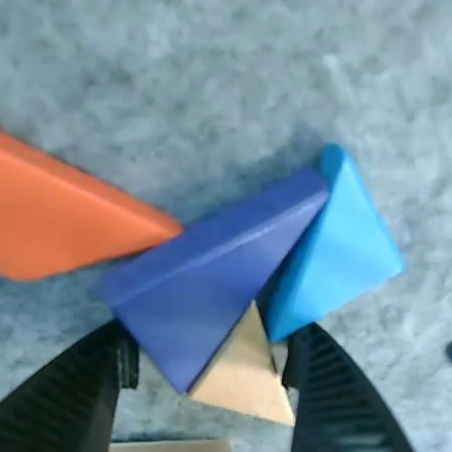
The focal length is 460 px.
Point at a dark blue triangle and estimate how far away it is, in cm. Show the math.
Position in the image: (181, 295)
Opposite edges: (136, 340), (327, 191)
Size in pixels = √((327 - 136)² + (340 - 191)²) = 242 px
Real size ≈ 4.9 cm
Depth = focal length · real size / size in pixels = 460 · 4.9 / 242 = 9.3 cm
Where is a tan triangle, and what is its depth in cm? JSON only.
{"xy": [240, 380], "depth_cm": 11.7}
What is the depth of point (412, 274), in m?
0.113
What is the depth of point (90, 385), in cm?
9.5
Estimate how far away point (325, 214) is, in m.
0.092
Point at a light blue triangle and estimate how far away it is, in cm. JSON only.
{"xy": [347, 252], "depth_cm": 9.8}
